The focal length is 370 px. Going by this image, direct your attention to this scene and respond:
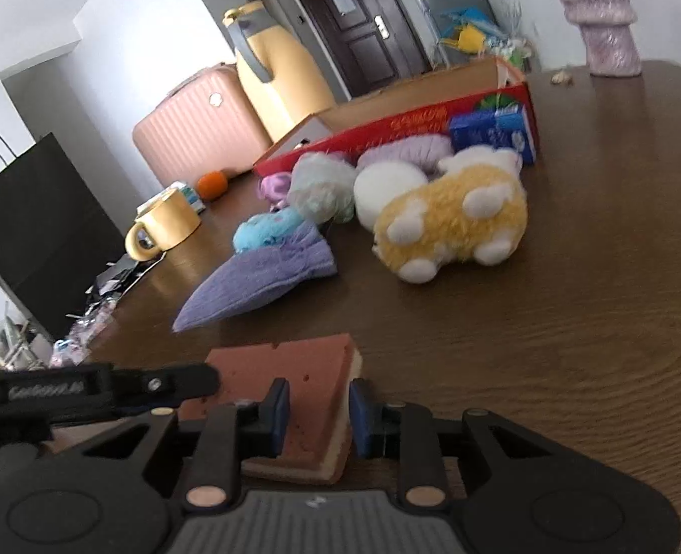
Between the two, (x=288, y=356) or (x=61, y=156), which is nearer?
(x=288, y=356)

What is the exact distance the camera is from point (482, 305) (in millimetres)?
206

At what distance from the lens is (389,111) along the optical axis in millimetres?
554

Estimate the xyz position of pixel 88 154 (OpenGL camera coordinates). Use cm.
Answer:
(-280.7, 143.3, -333.7)

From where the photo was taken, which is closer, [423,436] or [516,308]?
[423,436]

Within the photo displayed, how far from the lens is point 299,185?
0.32m

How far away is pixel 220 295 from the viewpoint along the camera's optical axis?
0.28m

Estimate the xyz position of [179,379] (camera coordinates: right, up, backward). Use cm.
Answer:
(-8.0, -5.0, -16.8)

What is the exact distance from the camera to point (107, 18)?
2.28 meters

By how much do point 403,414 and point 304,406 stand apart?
0.06 metres

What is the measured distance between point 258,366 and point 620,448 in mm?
169

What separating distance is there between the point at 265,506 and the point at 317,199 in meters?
0.28

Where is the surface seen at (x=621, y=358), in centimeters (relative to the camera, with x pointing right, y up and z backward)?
(13.5, -3.6, -13.8)

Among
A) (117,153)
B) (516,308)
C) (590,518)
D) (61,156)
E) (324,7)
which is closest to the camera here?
(590,518)

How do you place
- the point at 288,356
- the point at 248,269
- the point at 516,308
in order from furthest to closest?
the point at 248,269, the point at 516,308, the point at 288,356

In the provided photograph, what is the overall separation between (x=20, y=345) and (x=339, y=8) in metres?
4.91

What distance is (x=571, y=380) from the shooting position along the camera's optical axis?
14.4 centimetres

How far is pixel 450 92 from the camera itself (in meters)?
0.51

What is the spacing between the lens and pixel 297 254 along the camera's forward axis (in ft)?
0.95

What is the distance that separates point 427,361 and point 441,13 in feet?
10.34

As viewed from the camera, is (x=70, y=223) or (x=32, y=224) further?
(x=70, y=223)

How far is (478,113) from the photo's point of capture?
0.31 metres

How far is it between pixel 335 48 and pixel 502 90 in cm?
480.5
